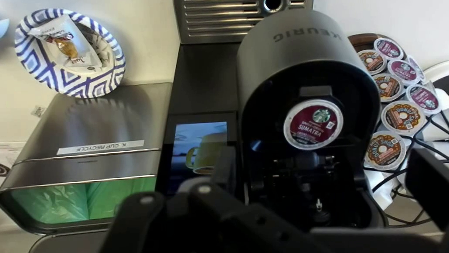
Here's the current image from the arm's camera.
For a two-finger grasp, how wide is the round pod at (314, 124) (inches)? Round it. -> 2 inches.
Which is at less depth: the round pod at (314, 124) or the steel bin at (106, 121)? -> The round pod.
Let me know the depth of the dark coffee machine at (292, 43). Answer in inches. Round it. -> 10 inches.
